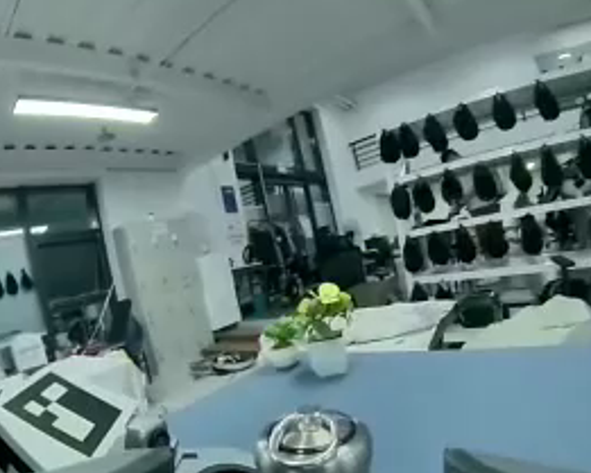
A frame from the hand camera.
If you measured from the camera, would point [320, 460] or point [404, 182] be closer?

point [320, 460]

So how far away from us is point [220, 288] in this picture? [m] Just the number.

4.57

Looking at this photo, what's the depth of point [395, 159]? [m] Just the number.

2.49

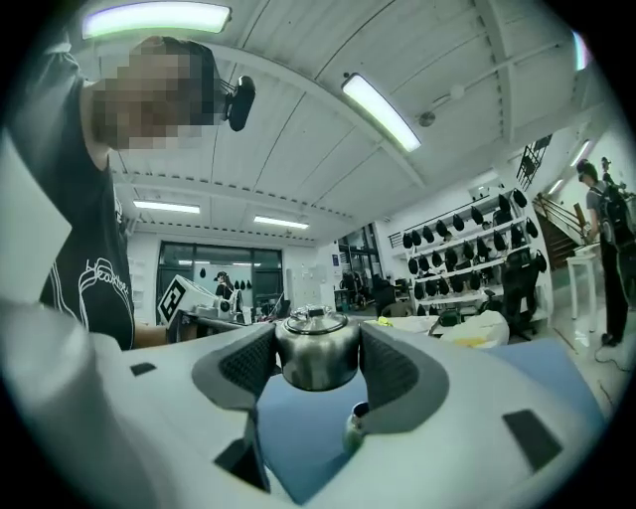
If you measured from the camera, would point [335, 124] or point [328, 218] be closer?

point [335, 124]

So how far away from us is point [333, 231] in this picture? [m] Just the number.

4.52

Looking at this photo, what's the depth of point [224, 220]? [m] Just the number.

3.16

